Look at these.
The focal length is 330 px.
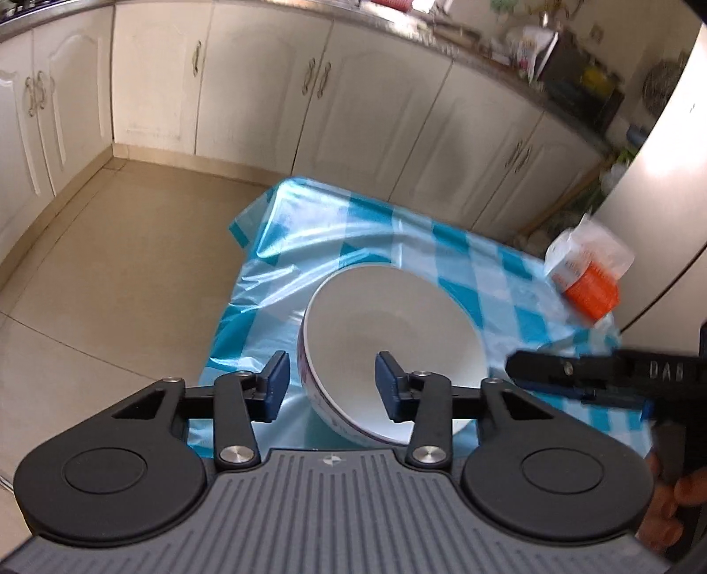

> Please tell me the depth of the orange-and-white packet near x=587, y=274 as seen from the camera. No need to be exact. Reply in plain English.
The photo places the orange-and-white packet near x=587, y=274 at a depth of 37 cm.
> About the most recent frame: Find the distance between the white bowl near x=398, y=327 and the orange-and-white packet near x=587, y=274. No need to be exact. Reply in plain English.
The actual distance between the white bowl near x=398, y=327 and the orange-and-white packet near x=587, y=274 is close to 35 cm.
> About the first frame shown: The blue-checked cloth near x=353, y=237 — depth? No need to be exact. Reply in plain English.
In camera coordinates, the blue-checked cloth near x=353, y=237 has a depth of 34 cm.
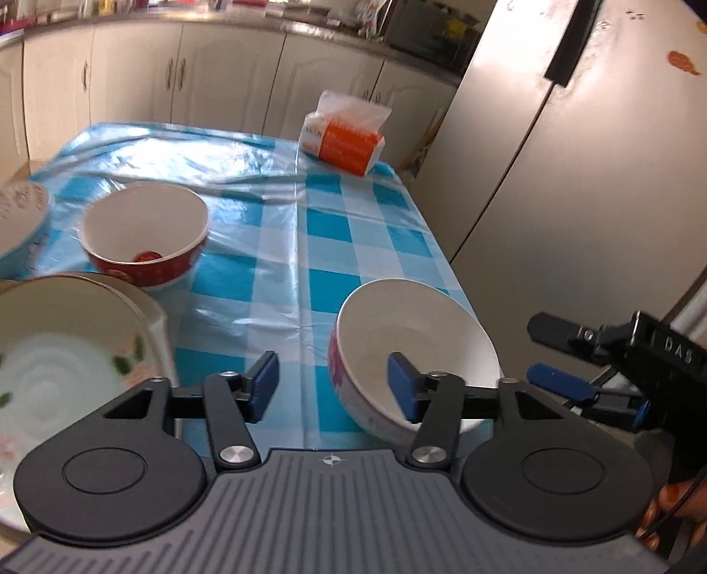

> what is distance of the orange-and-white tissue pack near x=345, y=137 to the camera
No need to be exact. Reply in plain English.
Looking through the camera, the orange-and-white tissue pack near x=345, y=137 is about 48 cm away.
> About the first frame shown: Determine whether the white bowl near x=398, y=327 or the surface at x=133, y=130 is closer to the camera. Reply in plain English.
The white bowl near x=398, y=327 and the surface at x=133, y=130 differ in depth, and the closer of them is the white bowl near x=398, y=327.
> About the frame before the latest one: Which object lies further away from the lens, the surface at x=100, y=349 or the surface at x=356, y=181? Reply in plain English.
Between the surface at x=100, y=349 and the surface at x=356, y=181, the one lying at greater depth is the surface at x=356, y=181.
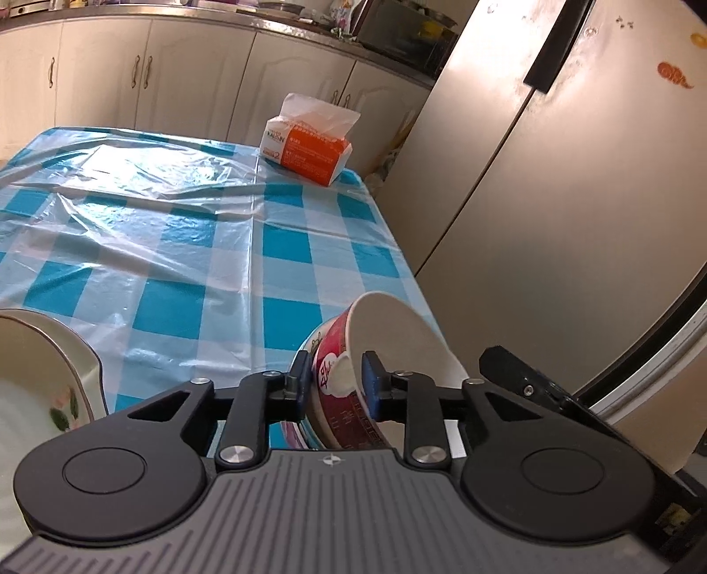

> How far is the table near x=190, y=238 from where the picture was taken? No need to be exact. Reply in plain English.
The camera is separated from the table near x=190, y=238 by 30 cm.
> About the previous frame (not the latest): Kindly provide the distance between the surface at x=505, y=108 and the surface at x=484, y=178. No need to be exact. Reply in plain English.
A straight line from the surface at x=505, y=108 to the surface at x=484, y=178 would be 19 cm long.
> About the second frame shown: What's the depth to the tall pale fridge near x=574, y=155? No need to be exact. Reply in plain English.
Along the camera's viewing axis, the tall pale fridge near x=574, y=155 is 49 cm out.
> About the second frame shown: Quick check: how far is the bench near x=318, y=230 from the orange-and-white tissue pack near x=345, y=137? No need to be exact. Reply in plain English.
The straight-line distance between the bench near x=318, y=230 and the orange-and-white tissue pack near x=345, y=137 is 20 cm.
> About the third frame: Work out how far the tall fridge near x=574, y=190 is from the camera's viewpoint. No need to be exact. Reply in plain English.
The tall fridge near x=574, y=190 sits 46 cm from the camera.
